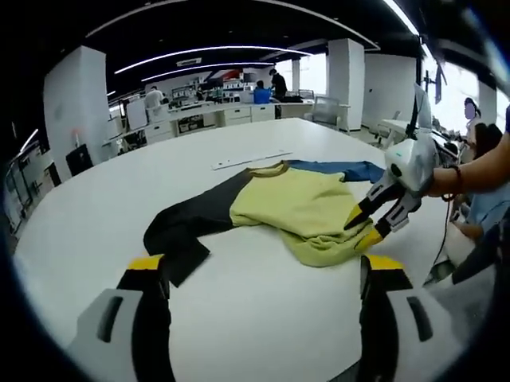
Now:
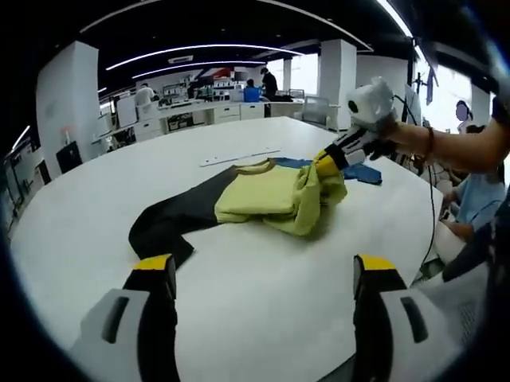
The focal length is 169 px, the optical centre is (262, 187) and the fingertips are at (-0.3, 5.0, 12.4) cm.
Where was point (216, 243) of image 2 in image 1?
[231, 245]
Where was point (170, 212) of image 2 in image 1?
[185, 215]
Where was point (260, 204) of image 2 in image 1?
[275, 207]
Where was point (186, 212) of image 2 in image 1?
[201, 215]
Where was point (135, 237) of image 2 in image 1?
[150, 240]
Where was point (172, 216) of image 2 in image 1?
[187, 219]
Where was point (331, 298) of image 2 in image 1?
[340, 300]
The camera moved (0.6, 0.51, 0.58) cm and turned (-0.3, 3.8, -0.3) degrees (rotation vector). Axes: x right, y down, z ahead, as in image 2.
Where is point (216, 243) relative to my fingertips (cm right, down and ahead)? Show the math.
Match in image 1: (231, 245)
Lens distortion: small
Corrected for the turn = (231, 245) rotated by (0.3, -3.8, 0.3) degrees = (219, 245)
Disparity in x = 219 - 216 = 3 px, too small to triangulate
Depth by eye ~ 26.7 cm
Right of the camera ~ -7.9 cm
Down from the camera ~ 9.4 cm
Offset = (right, down, depth) - fingertips = (-7.9, 9.4, 26.7) - (-0.3, 5.0, 12.4) = (-7.6, 4.4, 14.3) cm
Would the fingertips close on that exact spot? no
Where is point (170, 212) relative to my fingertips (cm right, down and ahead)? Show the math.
Match in image 1: (185, 215)
Lens distortion: too large to triangulate
Depth by eye ~ 30.3 cm
Right of the camera ~ -18.8 cm
Down from the camera ~ 5.0 cm
Offset = (right, down, depth) - fingertips = (-18.8, 5.0, 30.3) - (-0.3, 5.0, 12.4) = (-18.5, 0.0, 17.9) cm
Would the fingertips close on that exact spot? no
